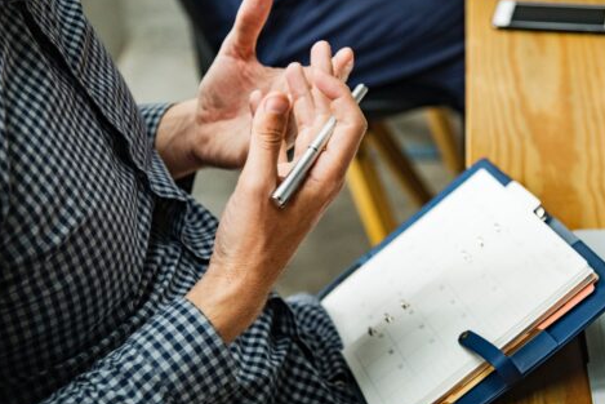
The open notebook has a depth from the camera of 124 centimeters.
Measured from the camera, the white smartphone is 155 centimeters away.
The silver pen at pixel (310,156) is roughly 1 centimeter across.
